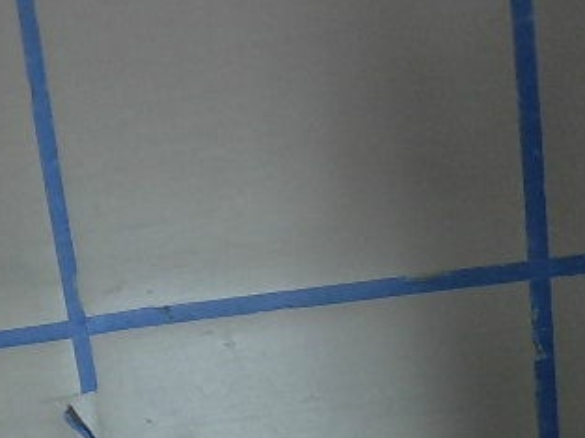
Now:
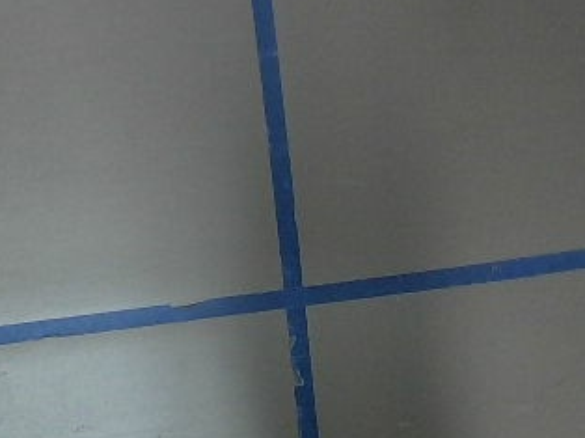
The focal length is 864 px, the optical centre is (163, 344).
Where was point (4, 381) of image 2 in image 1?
[235, 351]
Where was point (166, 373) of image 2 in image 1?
[399, 346]
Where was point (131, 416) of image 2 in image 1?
[361, 388]
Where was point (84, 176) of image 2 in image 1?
[322, 147]
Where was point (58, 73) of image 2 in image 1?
[299, 44]
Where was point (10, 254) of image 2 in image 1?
[244, 227]
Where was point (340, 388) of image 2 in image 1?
[582, 363]
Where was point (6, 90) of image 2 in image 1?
[245, 63]
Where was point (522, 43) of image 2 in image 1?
out of view
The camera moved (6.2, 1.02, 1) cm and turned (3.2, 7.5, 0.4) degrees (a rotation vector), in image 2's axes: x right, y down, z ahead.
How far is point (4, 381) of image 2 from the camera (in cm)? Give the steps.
Same point in image 1: (235, 351)
Lens distortion: small
With the camera's turn undone = (235, 351) rotated by (-3.2, -7.5, -0.4) degrees = (122, 399)
Shift in x = 122 - 4 = 118 px
Pixels from centre = 122 - 163 = -41 px
Depth = (focal length · move right - pixels from centre · move ahead) / shift = (864 · 6.2 - (-41) · 1) / 118 = (5356.8 - (-41)) / 118 = 5397.8 / 118 = 45.7 cm
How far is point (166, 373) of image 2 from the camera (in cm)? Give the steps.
Same point in image 1: (399, 346)
Lens distortion: small
With the camera's turn undone = (399, 346) rotated by (-3.2, -7.5, -0.4) degrees = (281, 392)
Shift in x = 281 - 166 = 115 px
Pixels from centre = 281 - 163 = 118 px
Depth = (focal length · move right - pixels from centre · move ahead) / shift = (864 · 6.2 - 118 · 1) / 115 = (5356.8 - 118) / 115 = 5238.8 / 115 = 45.6 cm
